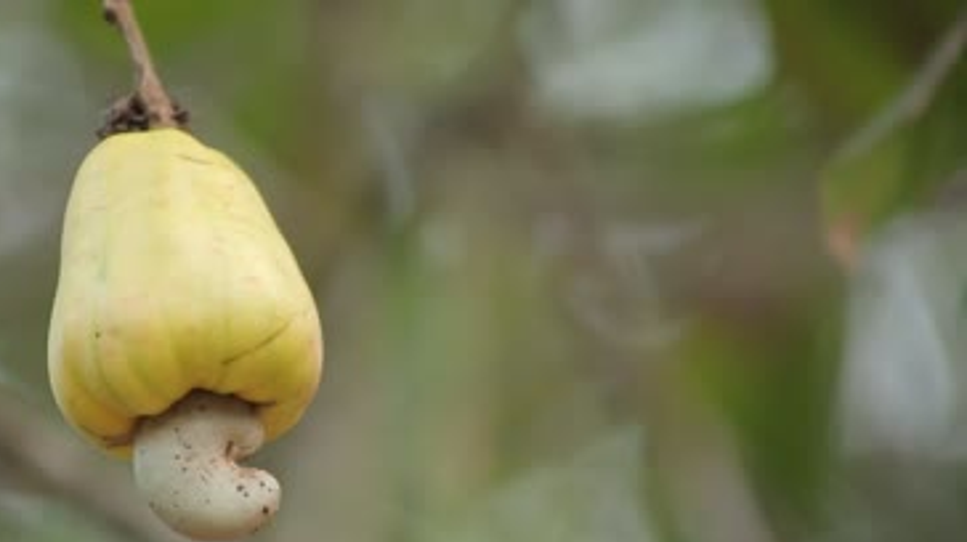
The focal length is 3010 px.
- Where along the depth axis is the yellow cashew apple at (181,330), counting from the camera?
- 62.5 cm
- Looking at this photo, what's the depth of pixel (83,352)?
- 63.1 cm
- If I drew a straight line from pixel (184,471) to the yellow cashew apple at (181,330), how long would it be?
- 2.9 cm
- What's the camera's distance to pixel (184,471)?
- 62.4 cm
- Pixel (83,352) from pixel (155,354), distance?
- 1.6 cm
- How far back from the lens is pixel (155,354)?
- 62.5 cm
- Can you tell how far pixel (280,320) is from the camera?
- 63.2 cm
